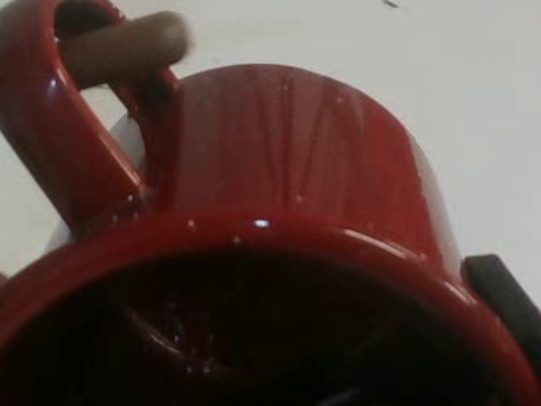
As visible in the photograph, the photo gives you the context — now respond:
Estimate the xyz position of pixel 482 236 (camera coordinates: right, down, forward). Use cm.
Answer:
(8.8, 1.4, 39.6)

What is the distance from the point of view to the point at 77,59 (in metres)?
0.16

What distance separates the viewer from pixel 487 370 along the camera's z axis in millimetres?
129

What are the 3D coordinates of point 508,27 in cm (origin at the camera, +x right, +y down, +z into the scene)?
(12.8, -9.4, 50.7)

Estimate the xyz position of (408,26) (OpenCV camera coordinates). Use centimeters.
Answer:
(7.0, -9.1, 48.6)

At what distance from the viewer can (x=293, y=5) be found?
47.5 centimetres

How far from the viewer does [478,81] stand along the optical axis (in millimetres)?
468

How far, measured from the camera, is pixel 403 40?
18.77 inches

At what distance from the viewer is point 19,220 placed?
346 mm

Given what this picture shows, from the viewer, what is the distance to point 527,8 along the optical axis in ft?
1.72

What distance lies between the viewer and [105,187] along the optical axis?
0.13 m

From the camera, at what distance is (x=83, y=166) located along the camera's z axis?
0.13 m
